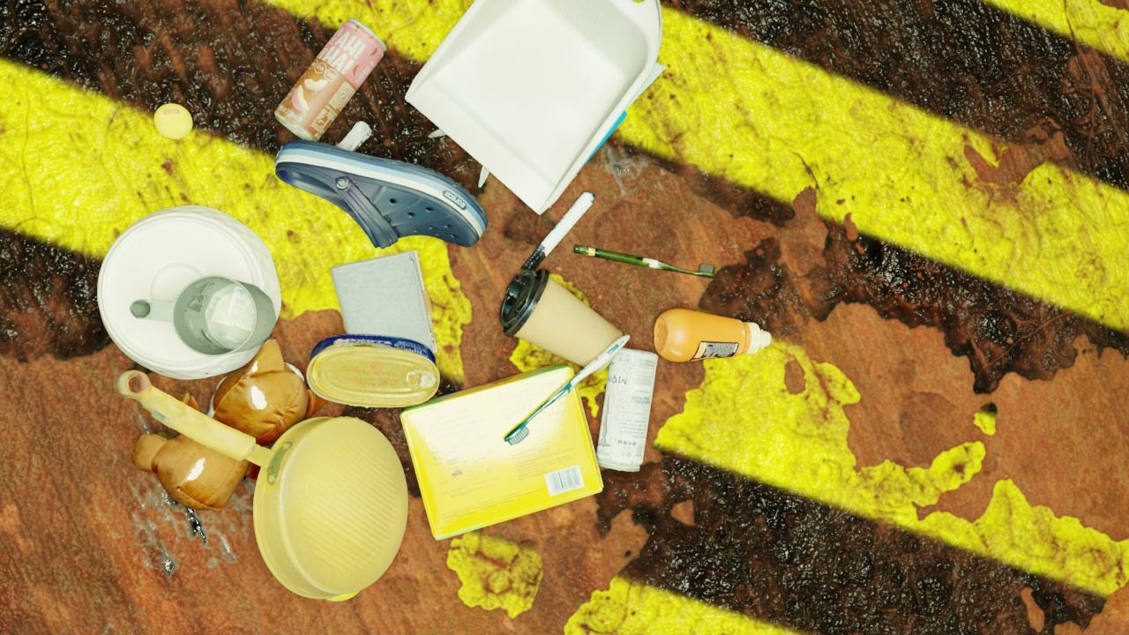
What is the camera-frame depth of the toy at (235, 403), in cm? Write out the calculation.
Opposite edges: (162, 485), (303, 375)
Real size across the view ≈ 20.4 cm
Size in the image = √((303 - 162)² + (485 - 375)²) = 179 px
Focal length ≈ 810 px
Depth = focal length × real size / size in the image = 810 × 20.4 / 179 = 92.3 cm
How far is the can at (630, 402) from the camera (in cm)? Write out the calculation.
Opposite edges: (635, 349), (618, 470)
Real size across the view ≈ 15.1 cm
Size in the image = √((635 - 618)² + (470 - 349)²) = 122 px
Depth = focal length × real size / size in the image = 810 × 15.1 / 122 = 100.3 cm
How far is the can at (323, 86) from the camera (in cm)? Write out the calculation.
Opposite edges: (371, 29), (292, 131)
Real size across the view ≈ 15.2 cm
Size in the image = √((371 - 292)² + (131 - 29)²) = 129 px
Depth = focal length × real size / size in the image = 810 × 15.2 / 129 = 95.4 cm
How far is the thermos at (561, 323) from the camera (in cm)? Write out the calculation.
Opposite edges: (509, 284), (597, 356)
Real size across the view ≈ 13.8 cm
Size in the image = √((597 - 509)² + (356 - 284)²) = 114 px
Depth = focal length × real size / size in the image = 810 × 13.8 / 114 = 98.1 cm
